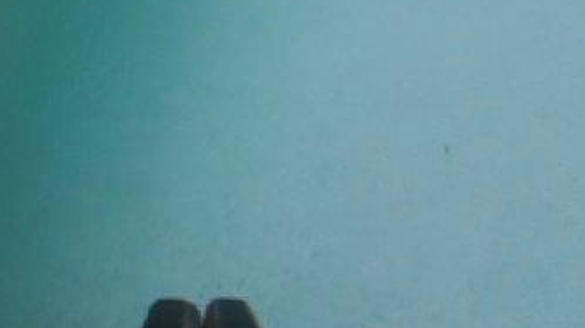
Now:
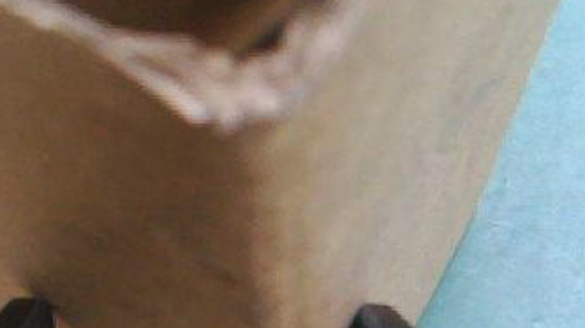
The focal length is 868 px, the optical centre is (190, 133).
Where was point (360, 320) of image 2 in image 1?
on the gripper
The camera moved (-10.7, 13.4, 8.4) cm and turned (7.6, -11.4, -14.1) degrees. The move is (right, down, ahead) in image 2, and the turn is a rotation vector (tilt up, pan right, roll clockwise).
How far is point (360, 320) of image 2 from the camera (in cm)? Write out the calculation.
In image 1: it moves with the camera, so can't triangulate
Estimated depth ≈ 11.3 cm
